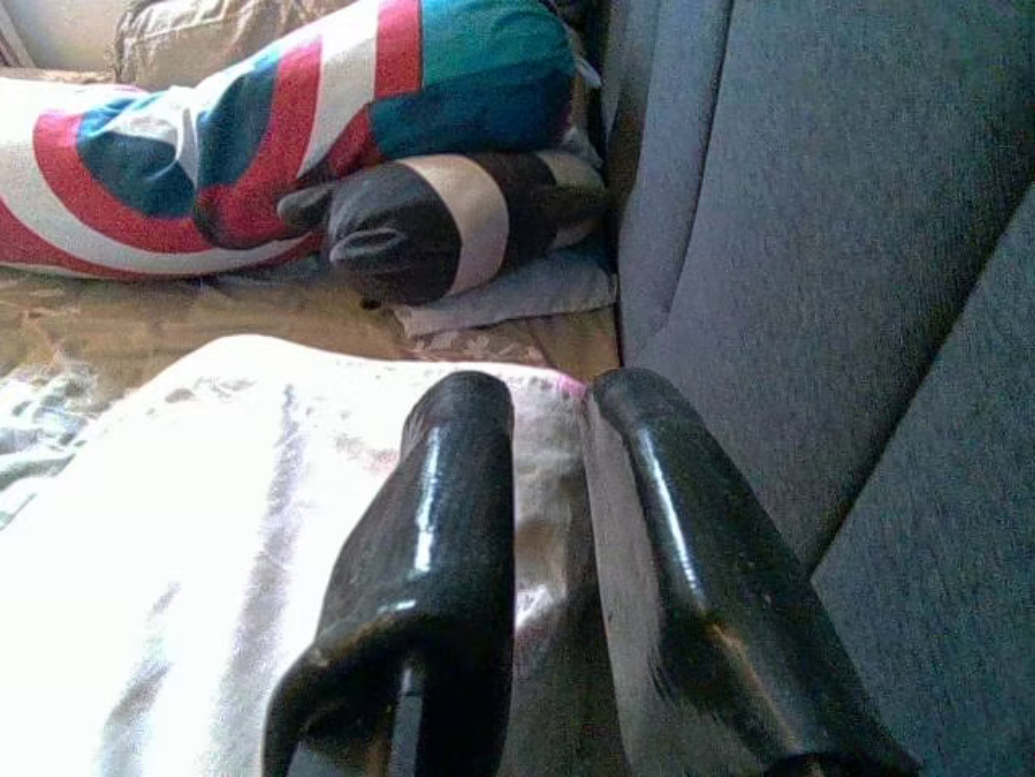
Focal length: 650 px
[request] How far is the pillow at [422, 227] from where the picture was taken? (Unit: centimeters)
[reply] ~60.1 cm
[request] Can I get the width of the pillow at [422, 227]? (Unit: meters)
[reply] ~0.133 m
